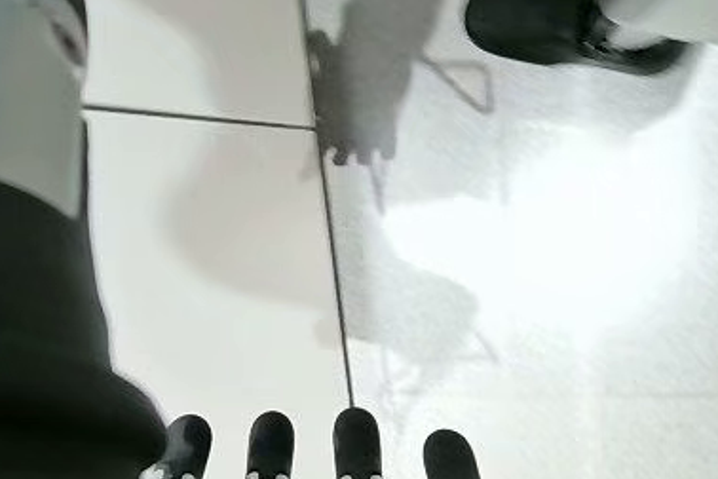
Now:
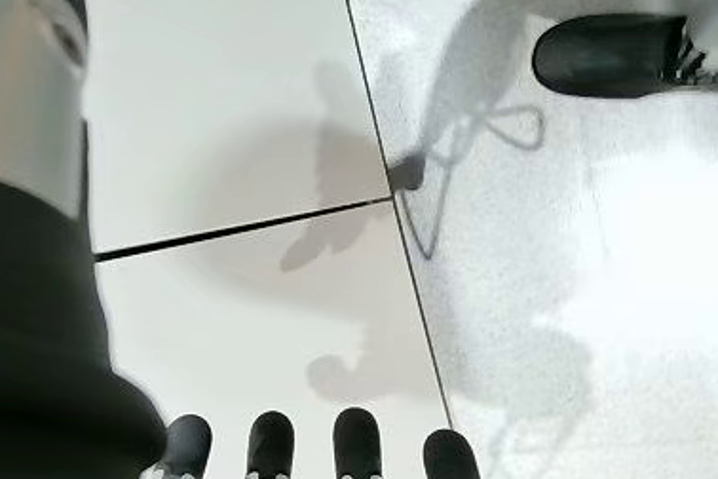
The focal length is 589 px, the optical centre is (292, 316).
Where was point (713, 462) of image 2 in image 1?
[568, 411]
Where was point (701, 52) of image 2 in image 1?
[611, 25]
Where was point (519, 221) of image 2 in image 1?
[433, 172]
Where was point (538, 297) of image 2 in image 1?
[440, 247]
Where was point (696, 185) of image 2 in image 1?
[591, 156]
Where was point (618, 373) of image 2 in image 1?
[500, 325]
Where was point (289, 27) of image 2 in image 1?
out of view
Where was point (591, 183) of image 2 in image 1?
[502, 143]
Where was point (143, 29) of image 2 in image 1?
out of view
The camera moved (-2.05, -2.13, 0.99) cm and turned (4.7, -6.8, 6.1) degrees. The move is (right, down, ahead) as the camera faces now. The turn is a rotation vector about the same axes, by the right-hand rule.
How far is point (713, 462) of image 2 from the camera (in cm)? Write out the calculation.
Match in image 1: (568, 411)
Lens distortion: too large to triangulate
Estimated depth: about 54.5 cm
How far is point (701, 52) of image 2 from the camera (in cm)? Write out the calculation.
Match in image 1: (611, 25)
Lens distortion: too large to triangulate
Estimated depth: about 44.0 cm
